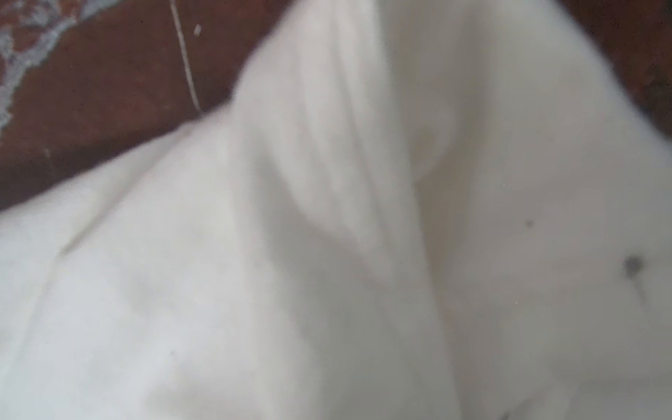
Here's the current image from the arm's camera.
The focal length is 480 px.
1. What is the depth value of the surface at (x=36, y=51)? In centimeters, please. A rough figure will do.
Maybe 10 centimeters.
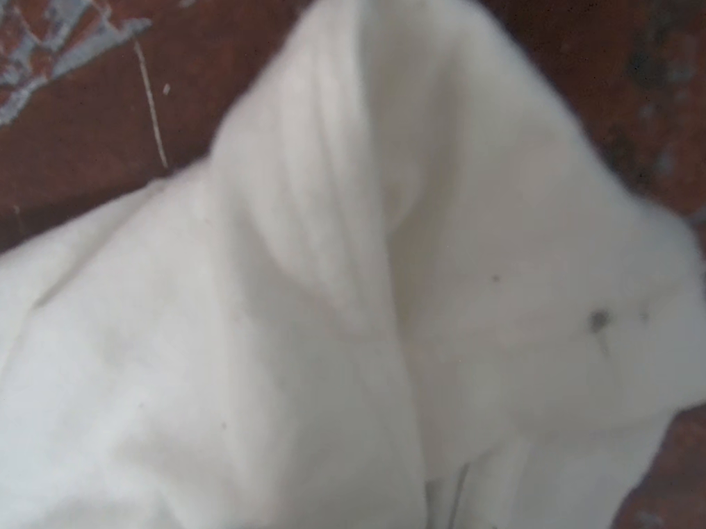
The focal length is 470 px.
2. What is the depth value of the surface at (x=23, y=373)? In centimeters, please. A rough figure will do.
Maybe 9 centimeters.
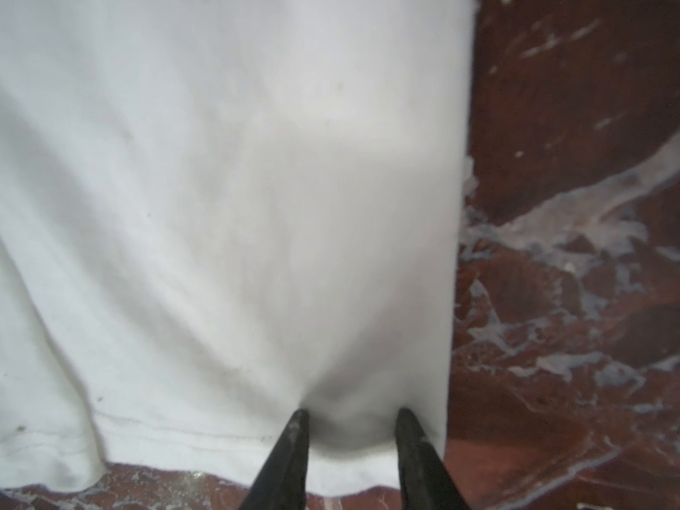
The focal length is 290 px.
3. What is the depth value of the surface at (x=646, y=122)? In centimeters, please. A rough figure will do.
Maybe 6 centimeters.
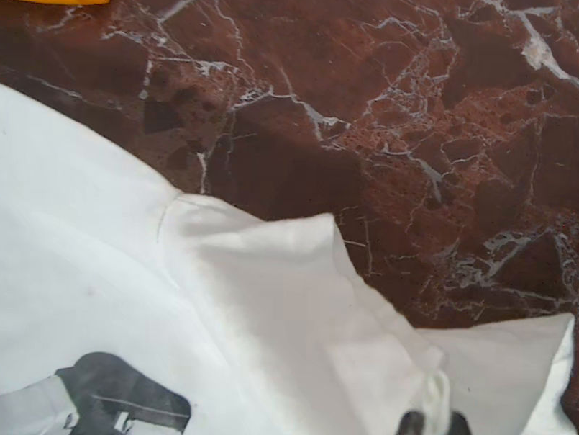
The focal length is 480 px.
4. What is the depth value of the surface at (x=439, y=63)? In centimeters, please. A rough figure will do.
Maybe 33 centimeters.
